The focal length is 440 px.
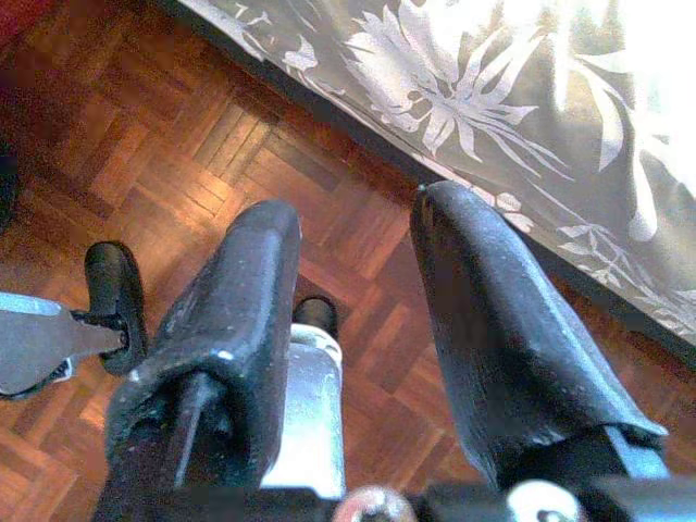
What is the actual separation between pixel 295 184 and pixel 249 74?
0.176 meters

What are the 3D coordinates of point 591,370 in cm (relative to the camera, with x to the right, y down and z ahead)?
(3.5, 1.6, 6.1)

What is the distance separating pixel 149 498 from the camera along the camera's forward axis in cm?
5.5

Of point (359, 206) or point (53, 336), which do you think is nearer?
point (53, 336)

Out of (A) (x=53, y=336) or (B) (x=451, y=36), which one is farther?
(A) (x=53, y=336)

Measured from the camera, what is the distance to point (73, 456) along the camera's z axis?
26.60 inches

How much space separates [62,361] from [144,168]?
0.326 m

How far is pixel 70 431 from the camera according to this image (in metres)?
0.673

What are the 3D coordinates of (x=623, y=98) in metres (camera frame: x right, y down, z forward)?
(0.169, -0.096, 0.259)

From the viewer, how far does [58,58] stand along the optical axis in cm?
64.7

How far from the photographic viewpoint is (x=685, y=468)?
708mm

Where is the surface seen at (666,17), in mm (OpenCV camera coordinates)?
(177, -131, 237)

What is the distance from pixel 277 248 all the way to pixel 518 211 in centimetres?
42.4

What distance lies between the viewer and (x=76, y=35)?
0.646 m

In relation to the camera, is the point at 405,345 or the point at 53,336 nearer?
the point at 53,336

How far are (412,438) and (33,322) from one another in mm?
545

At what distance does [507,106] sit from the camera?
0.305m

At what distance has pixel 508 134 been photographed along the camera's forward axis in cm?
33.6

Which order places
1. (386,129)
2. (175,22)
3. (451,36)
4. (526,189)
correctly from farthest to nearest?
(175,22)
(386,129)
(526,189)
(451,36)

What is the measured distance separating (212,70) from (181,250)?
0.907 feet

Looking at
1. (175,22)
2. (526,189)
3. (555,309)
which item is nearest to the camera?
(555,309)

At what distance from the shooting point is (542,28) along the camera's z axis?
0.251 meters

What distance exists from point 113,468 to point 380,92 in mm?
381
